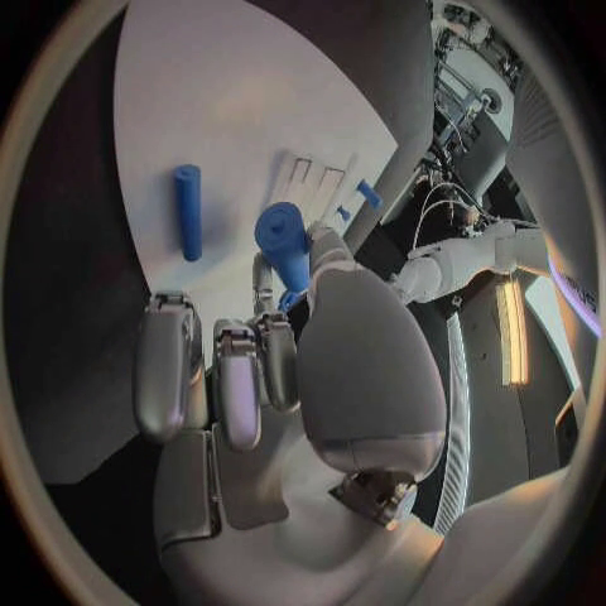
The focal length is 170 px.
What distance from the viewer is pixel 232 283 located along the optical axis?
19.3 cm

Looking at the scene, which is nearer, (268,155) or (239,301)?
(268,155)

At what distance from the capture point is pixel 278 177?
5.17 inches

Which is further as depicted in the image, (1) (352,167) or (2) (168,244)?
(1) (352,167)

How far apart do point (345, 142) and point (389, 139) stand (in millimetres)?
136

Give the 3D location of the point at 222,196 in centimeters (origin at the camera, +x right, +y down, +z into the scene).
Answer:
(-5.4, -6.1, 10.6)

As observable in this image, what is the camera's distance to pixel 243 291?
223 millimetres

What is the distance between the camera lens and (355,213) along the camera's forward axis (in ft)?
1.183

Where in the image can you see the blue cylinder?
(283, 235)

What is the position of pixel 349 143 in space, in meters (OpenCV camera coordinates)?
(0.058, -0.146, 0.157)

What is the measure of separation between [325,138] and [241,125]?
8.9cm

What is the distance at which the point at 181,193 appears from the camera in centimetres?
6.8

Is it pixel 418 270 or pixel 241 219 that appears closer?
pixel 241 219

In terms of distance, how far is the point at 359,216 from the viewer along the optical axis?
39.4cm

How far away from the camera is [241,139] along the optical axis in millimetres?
86

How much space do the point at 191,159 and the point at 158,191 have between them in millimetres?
23

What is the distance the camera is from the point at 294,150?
4.82 inches

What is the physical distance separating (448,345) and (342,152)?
127.59 inches
